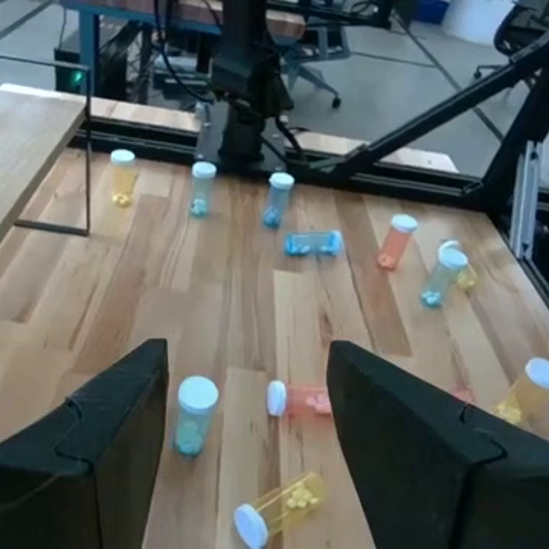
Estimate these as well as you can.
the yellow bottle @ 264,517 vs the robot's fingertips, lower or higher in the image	lower
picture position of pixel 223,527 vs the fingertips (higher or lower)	lower
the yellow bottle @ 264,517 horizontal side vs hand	right
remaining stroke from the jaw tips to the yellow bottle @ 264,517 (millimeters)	160
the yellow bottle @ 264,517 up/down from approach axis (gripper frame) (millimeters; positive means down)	209
